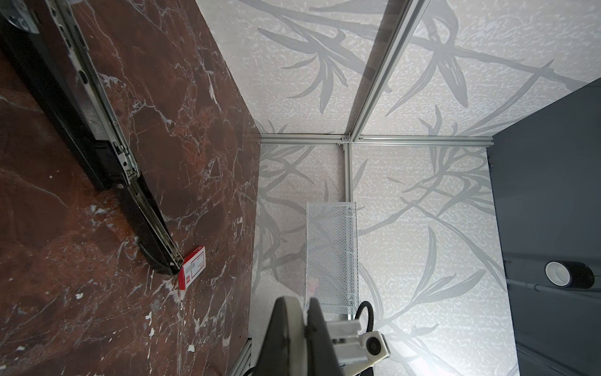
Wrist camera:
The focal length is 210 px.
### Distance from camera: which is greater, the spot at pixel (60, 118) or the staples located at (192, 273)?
the staples located at (192, 273)

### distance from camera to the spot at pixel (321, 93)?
65.5 cm

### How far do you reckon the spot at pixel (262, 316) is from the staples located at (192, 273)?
54.7 cm

